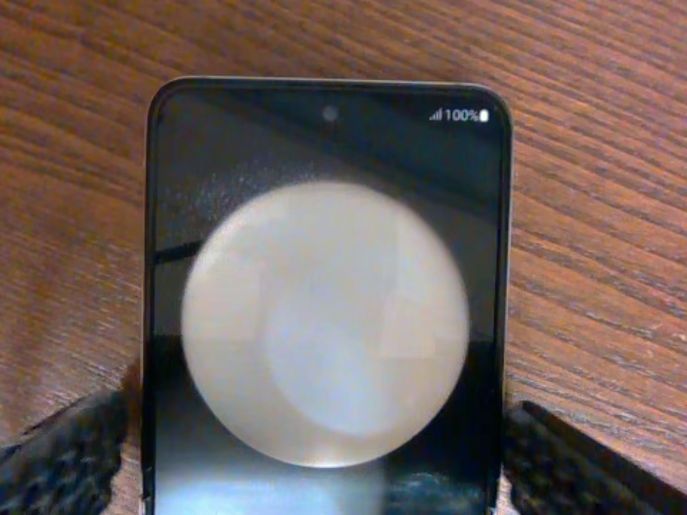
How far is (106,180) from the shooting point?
97 millimetres

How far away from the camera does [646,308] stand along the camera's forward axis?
0.342ft

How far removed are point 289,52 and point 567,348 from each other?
3.45 inches

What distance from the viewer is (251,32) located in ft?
0.320

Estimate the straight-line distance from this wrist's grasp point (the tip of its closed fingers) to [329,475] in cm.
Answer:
1.1

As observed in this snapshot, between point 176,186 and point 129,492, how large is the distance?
66 millimetres

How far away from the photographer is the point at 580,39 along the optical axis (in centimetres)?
10.2

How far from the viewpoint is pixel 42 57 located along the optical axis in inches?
3.76

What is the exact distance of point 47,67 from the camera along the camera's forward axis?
0.096 metres

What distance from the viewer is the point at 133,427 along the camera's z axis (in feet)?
0.317

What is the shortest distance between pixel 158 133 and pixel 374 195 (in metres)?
0.042

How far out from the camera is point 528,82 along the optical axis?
10.2 centimetres

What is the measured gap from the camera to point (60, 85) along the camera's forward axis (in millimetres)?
96

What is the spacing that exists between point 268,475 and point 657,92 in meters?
0.115

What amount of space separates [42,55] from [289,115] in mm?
58

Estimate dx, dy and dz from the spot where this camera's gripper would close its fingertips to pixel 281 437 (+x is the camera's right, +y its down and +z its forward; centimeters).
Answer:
(-0.6, 0.0, -0.9)

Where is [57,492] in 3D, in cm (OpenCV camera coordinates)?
(-4.6, 3.8, 7.2)

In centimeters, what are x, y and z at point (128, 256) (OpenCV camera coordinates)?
(-4.6, 0.0, 9.7)

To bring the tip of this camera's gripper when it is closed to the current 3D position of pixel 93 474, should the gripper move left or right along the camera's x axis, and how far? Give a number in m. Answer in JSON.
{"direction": "left", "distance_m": 0.040}

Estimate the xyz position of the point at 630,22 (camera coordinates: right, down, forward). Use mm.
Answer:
(62, -51, 103)

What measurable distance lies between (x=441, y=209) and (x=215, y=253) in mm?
43
